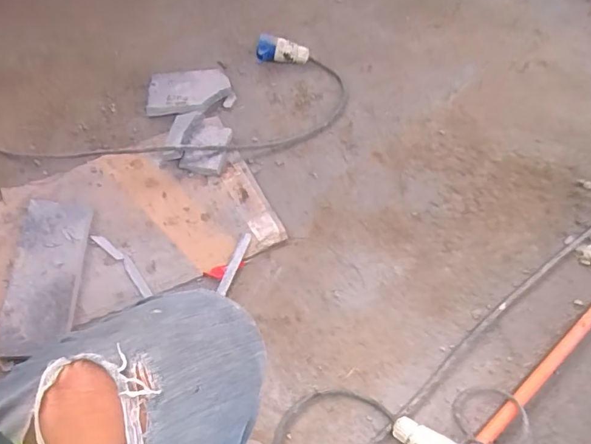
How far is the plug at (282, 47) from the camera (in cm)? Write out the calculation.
Endpoints: (256, 47), (309, 50)
Physical span ≈ 11.9 cm
Span in the image = √((309 − 256)² + (50 − 47)²) = 53 px
Focal length ≈ 480 px
Distance from the camera = focal length × physical span / span in the image = 480 × 11.9 / 53 = 107.8 cm
